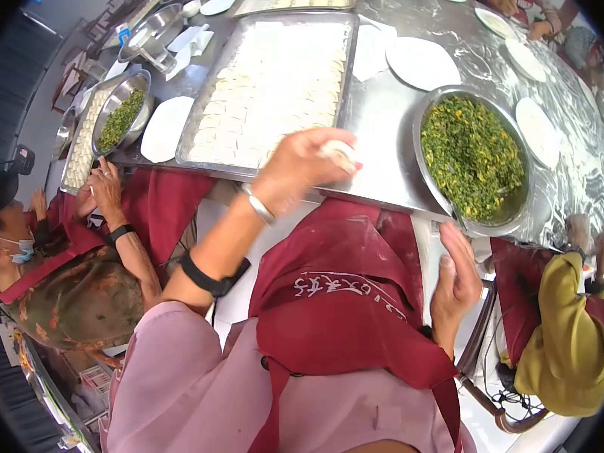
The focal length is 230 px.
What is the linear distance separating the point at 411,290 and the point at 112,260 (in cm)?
62.9

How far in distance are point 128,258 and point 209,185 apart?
349mm

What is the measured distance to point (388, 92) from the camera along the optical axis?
1.580m

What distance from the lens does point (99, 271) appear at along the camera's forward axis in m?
0.332

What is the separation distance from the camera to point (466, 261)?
0.226m

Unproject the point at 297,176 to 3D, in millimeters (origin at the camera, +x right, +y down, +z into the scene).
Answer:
(-5, -51, 235)

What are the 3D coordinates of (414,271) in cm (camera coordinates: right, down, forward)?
(23.9, 9.5, 44.6)

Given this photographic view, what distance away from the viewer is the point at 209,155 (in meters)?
0.444

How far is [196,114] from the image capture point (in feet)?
1.463

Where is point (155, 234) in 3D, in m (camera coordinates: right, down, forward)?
(-0.370, 0.021, 0.507)

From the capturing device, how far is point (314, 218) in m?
0.495

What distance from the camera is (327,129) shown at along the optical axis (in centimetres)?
25.6

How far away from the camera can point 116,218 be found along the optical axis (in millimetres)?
411

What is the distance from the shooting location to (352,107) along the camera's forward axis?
16.79 inches

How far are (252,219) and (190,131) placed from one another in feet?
1.130

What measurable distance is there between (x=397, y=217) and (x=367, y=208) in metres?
0.074

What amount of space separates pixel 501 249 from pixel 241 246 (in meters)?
0.721
